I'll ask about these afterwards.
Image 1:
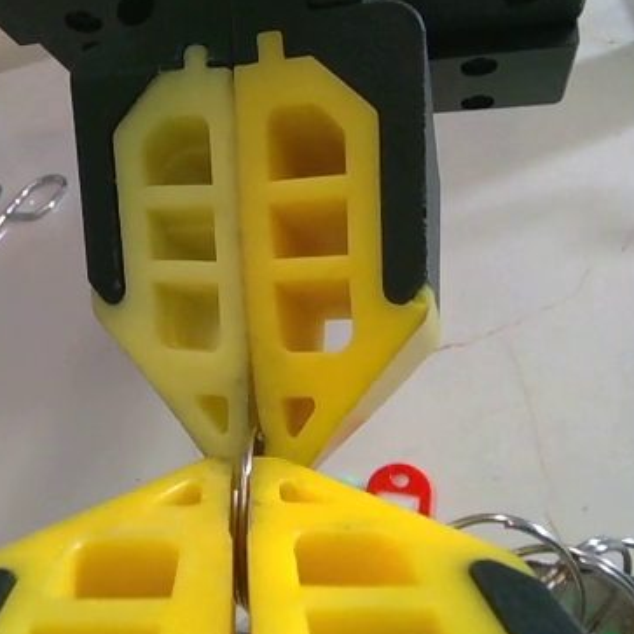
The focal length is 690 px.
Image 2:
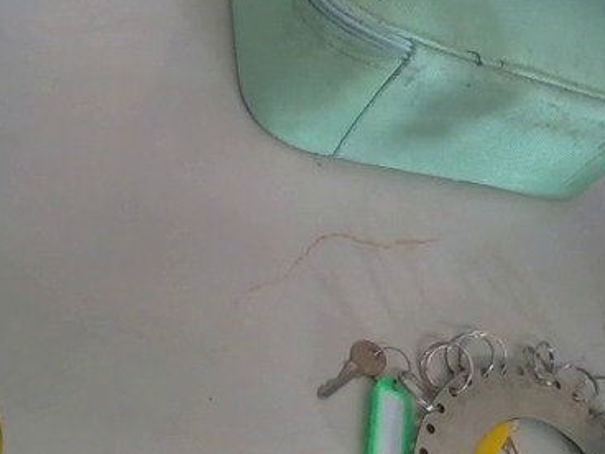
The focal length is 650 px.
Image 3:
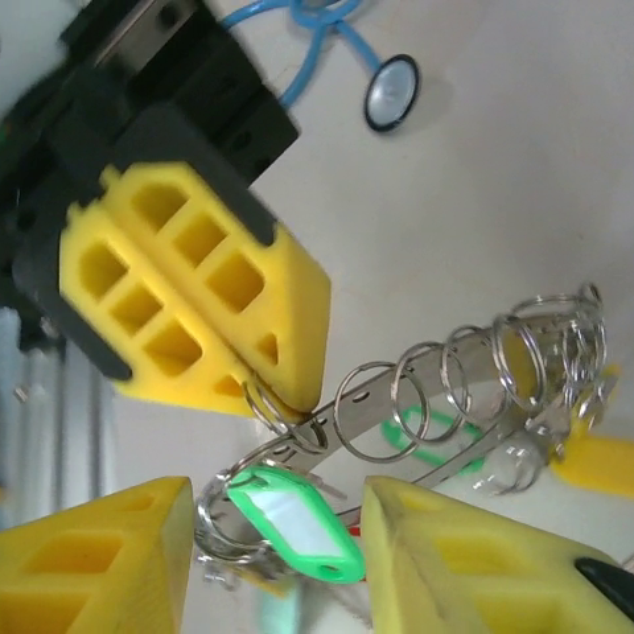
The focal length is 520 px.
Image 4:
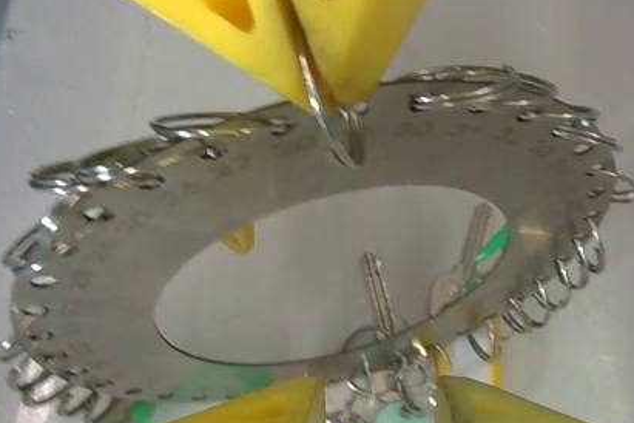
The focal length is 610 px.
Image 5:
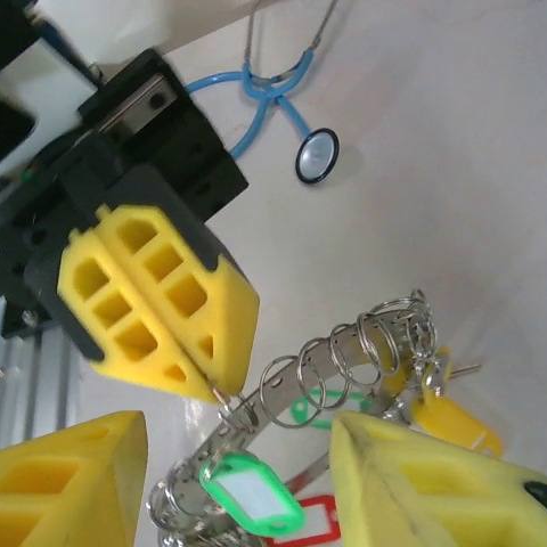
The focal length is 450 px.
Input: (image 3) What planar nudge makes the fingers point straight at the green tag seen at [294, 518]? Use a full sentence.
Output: The alignment correction needed for the green tag seen at [294, 518] in the end effector's frame is 0.1 in right and 0.8 in down.
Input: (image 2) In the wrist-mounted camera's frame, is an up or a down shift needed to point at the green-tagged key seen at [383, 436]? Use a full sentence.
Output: As shown by the wrist cam, the gripper reaches the green-tagged key seen at [383, 436] in aim by moving down.
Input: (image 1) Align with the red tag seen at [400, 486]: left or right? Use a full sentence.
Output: The side of the gripper that the red tag seen at [400, 486] is on is the right.
